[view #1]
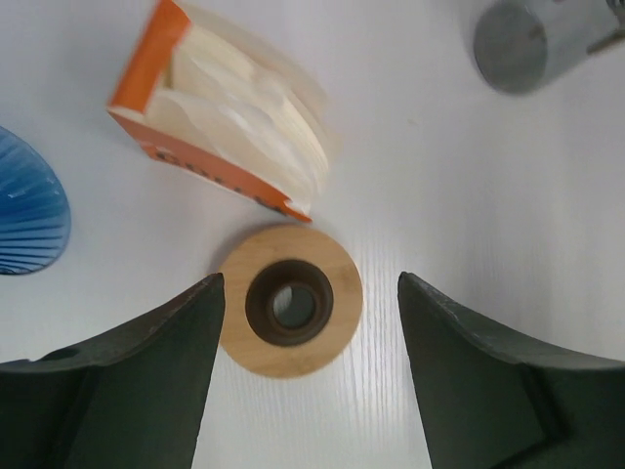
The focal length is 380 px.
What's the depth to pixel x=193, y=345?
11.3 centimeters
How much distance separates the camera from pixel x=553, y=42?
28.7 centimeters
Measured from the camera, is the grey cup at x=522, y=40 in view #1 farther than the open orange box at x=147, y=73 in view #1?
yes
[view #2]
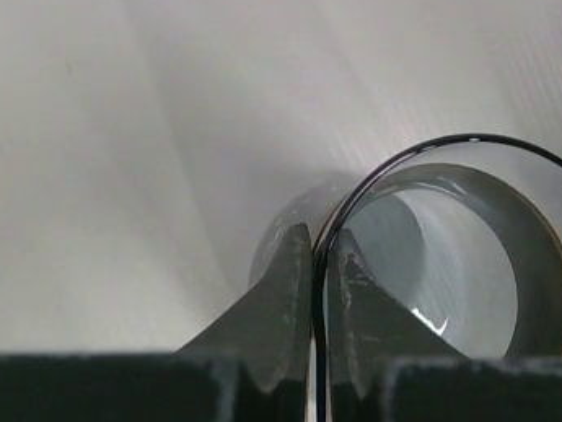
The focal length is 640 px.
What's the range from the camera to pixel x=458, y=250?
20.9 centimeters
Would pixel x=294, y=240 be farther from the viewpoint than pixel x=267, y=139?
no
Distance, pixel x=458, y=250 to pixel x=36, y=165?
15.5 centimeters
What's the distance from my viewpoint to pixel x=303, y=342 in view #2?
8.7 centimeters
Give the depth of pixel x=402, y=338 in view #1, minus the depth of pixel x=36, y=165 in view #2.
9.3 centimeters
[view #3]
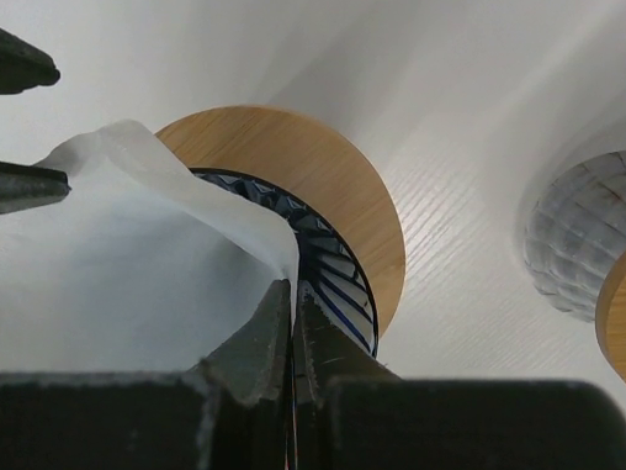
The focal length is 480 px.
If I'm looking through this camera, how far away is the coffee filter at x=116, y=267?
14.6 centimeters
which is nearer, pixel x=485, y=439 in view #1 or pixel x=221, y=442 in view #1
pixel x=485, y=439 in view #1
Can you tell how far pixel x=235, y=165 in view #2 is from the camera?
25.4 centimeters
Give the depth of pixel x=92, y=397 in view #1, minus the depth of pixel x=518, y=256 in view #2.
-12.9 centimeters
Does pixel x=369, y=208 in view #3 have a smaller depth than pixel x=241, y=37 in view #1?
yes
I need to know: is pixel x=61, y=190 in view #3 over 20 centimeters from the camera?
no
